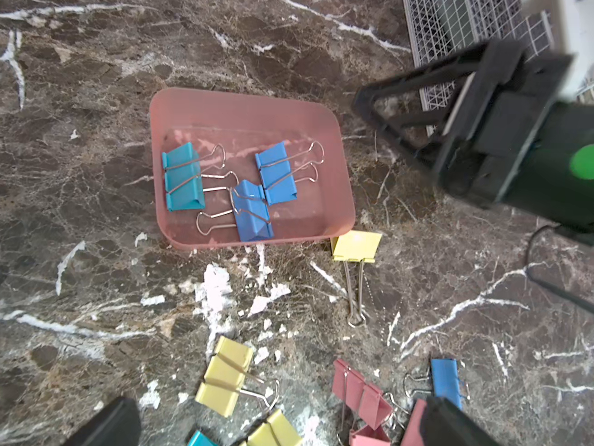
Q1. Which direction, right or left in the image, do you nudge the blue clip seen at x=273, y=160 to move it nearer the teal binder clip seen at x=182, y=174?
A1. left

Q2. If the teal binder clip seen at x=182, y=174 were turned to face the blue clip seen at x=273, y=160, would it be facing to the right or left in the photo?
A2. right

